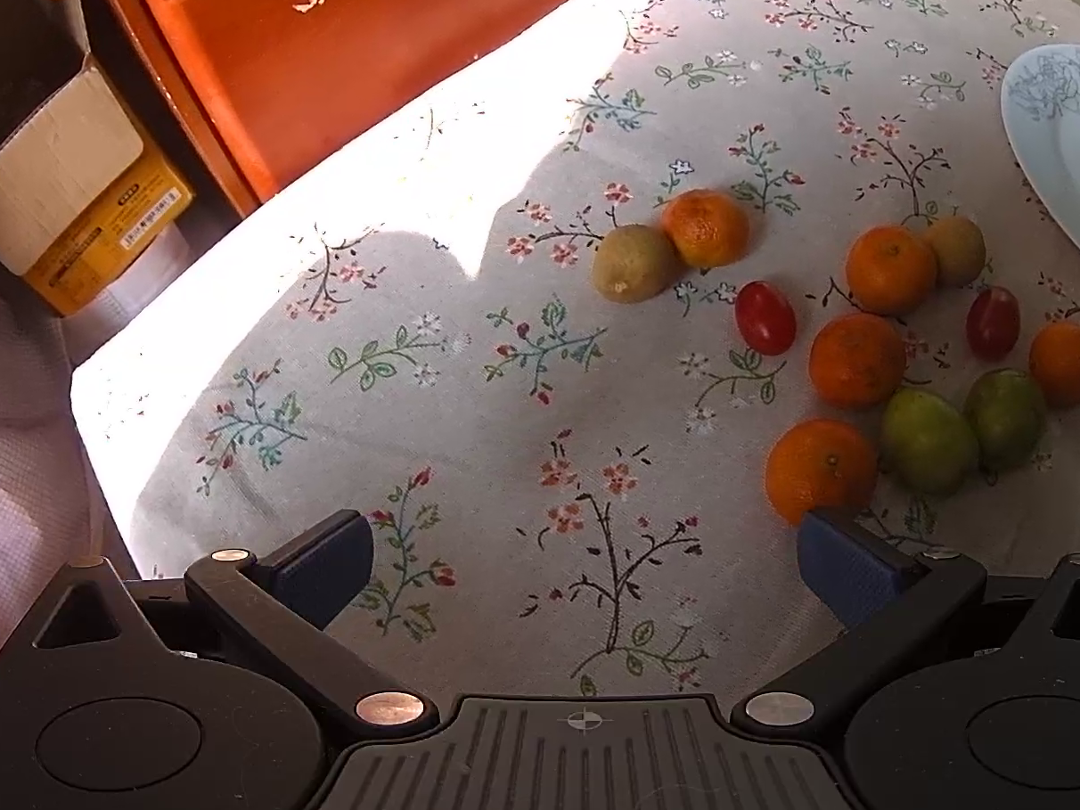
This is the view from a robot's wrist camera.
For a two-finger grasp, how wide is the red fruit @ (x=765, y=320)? Something like 1.9 cm.
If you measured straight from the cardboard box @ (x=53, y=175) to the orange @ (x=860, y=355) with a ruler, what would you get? About 42.5 cm apart.
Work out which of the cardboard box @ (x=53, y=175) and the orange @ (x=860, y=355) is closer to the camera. The orange is closer to the camera.
